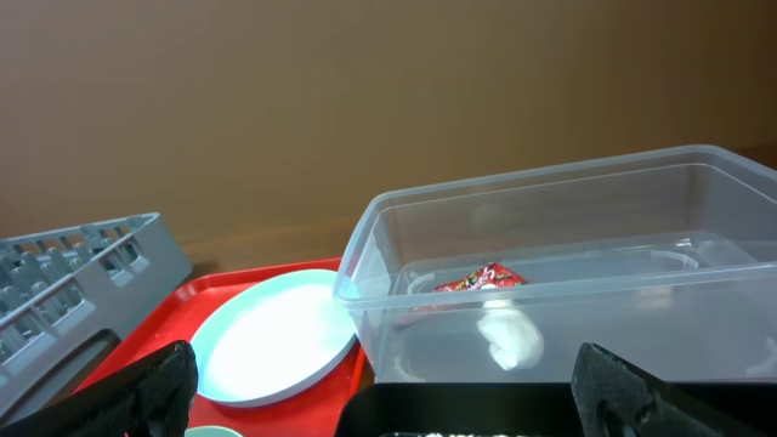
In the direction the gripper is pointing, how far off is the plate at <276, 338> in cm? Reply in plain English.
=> Looks like 24.1 cm.
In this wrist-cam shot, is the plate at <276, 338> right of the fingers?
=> no
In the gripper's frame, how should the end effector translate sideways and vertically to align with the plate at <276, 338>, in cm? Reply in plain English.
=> You'd move 11.2 cm left and 20.7 cm down.
